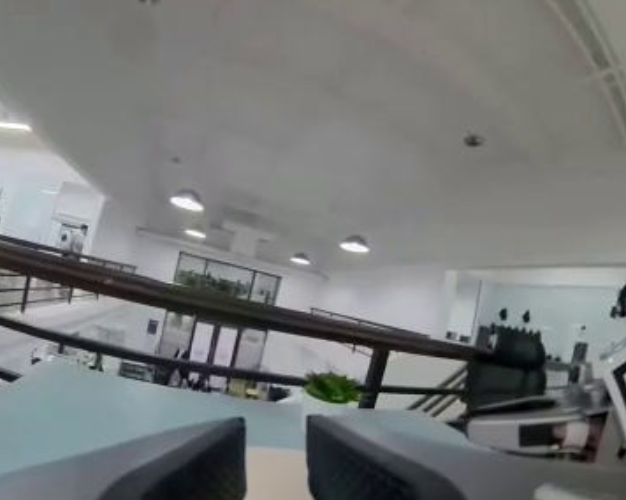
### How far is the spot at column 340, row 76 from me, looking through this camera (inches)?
107.4

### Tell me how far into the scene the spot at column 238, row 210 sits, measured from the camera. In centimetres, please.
560.8

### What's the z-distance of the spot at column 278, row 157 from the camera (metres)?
4.087

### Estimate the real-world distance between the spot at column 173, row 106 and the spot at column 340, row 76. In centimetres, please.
221.0

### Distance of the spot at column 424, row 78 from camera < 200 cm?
No

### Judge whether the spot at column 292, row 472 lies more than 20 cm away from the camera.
Yes

